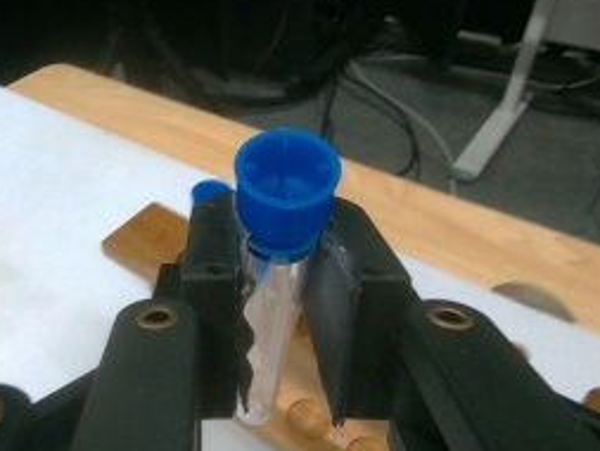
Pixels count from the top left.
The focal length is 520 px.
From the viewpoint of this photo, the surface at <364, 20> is 189.2 cm away.
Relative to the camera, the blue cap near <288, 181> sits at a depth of 7.4 cm.
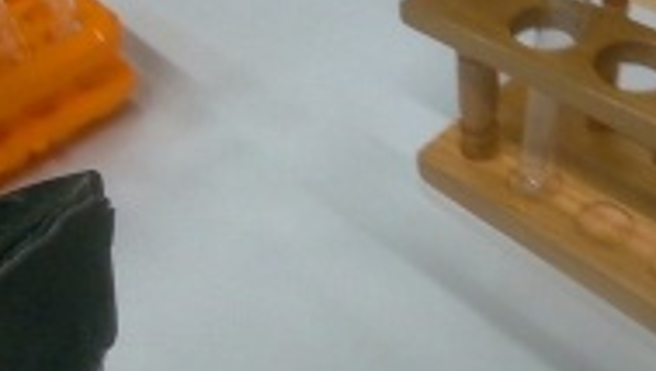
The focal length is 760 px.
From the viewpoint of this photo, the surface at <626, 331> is 23.9 cm away.
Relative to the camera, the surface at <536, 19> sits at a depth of 22.7 cm.
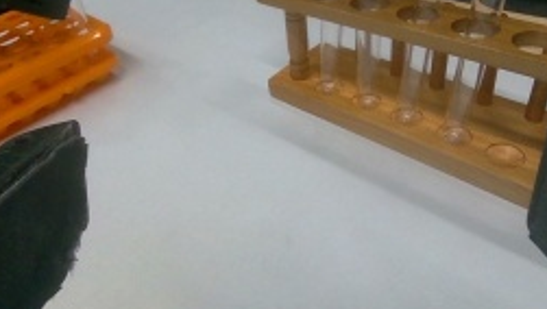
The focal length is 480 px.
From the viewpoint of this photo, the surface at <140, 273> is 25.1 cm away.
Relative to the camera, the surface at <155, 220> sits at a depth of 27.7 cm.
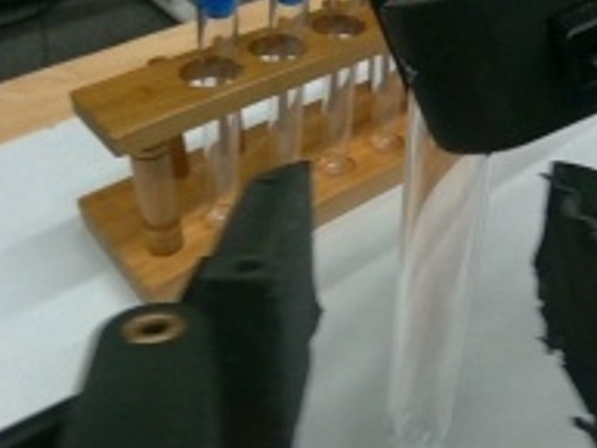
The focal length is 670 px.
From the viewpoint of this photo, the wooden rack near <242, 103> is 24.2 cm away.
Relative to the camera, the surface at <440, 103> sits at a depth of 9.2 cm.
